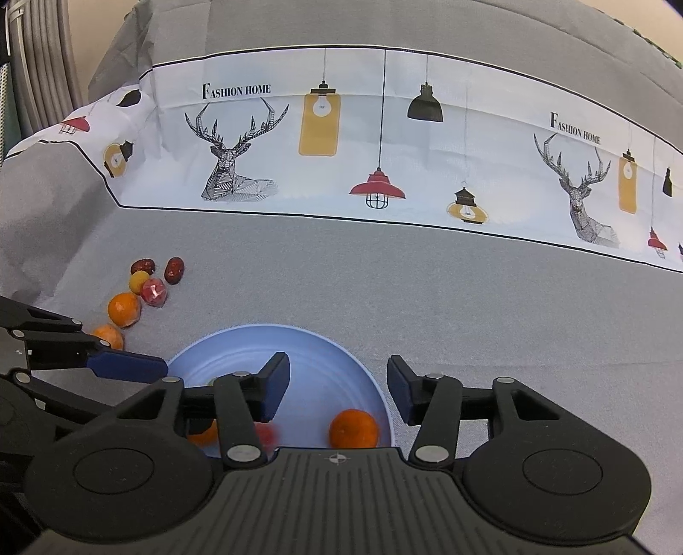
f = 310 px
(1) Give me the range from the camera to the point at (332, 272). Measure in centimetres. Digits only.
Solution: 35.9
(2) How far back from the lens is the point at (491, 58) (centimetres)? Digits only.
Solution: 38.9
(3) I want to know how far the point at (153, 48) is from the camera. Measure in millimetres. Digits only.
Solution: 401
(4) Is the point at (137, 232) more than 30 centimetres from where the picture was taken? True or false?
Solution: true
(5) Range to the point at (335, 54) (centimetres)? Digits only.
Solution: 42.3
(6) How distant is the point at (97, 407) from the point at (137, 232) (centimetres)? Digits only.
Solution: 38.7
